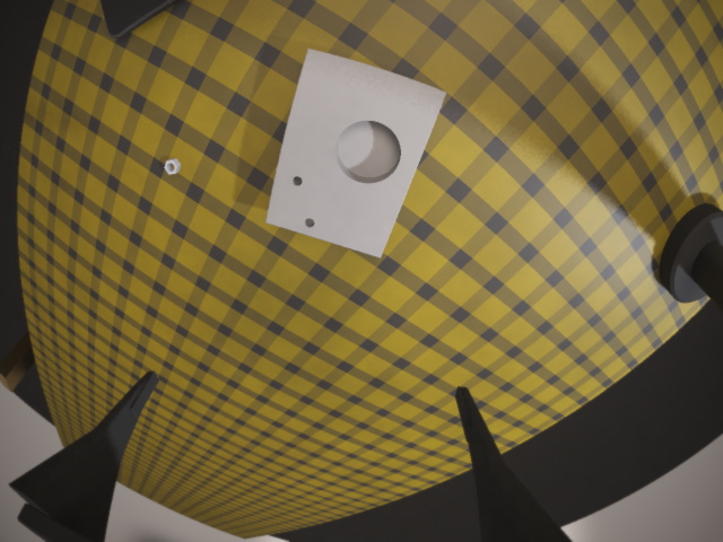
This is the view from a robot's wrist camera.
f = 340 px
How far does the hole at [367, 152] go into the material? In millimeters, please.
11

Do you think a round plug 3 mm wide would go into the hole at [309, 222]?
yes

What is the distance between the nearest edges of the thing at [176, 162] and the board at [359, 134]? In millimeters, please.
73

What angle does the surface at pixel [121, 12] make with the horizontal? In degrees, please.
0

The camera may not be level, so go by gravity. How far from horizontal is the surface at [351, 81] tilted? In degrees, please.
0

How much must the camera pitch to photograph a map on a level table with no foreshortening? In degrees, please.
33

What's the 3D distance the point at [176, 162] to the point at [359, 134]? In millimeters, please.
124

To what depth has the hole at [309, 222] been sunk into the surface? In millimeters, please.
5

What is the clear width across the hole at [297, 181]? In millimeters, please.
6

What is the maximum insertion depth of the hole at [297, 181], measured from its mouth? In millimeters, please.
7

